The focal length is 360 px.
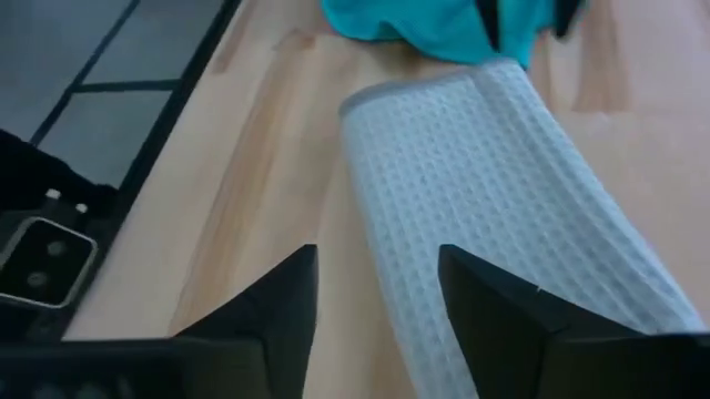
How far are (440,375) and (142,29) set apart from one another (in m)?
2.494

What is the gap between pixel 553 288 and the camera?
0.151m

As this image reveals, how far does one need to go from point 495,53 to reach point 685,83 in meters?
0.110

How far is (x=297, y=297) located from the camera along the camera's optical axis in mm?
75

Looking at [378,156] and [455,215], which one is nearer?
[455,215]

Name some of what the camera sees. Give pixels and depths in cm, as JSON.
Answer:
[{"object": "teal towel", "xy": [445, 27], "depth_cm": 25.4}]

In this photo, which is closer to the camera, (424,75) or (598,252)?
(598,252)

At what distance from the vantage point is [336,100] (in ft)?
0.864

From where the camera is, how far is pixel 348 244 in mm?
204

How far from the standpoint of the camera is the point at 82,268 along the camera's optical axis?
0.713ft

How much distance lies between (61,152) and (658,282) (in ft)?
6.853

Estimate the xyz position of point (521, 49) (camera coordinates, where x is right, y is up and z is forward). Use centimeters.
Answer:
(11.4, 10.2, 24.4)

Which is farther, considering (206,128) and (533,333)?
(206,128)

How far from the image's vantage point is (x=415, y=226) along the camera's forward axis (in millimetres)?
180

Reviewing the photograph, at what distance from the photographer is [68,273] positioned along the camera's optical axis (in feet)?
0.689

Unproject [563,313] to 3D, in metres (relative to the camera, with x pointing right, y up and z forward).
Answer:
(0.039, -0.021, 0.067)

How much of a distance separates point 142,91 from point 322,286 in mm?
1918

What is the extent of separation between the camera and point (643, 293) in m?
0.138
